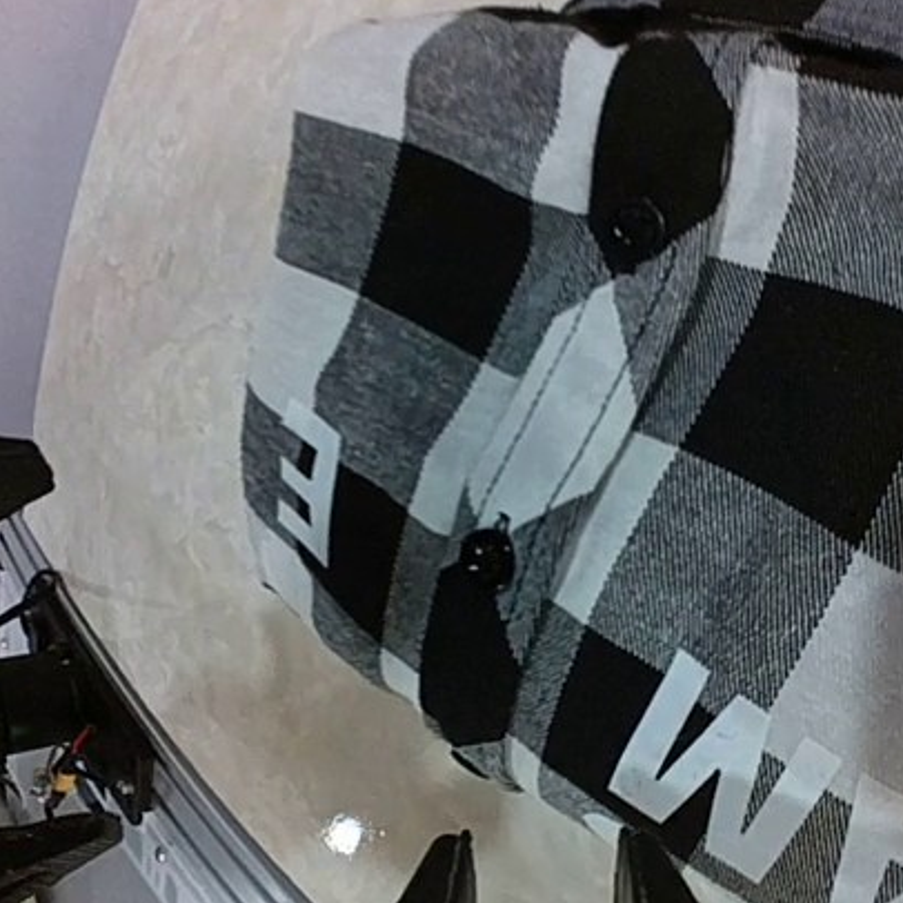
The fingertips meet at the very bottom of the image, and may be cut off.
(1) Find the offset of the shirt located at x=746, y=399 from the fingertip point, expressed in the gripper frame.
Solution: 3.6 centimetres right, 4.5 centimetres up, 6.1 centimetres forward.
